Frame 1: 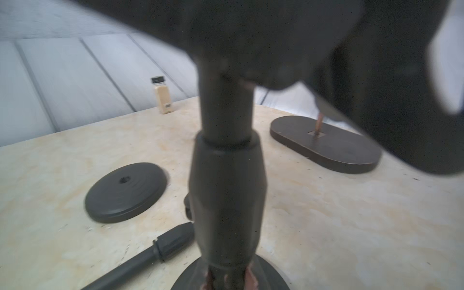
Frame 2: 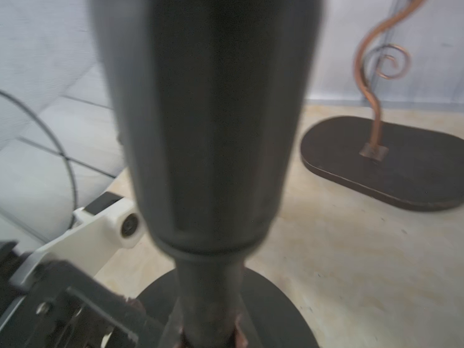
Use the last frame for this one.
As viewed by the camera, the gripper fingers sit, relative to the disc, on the left.
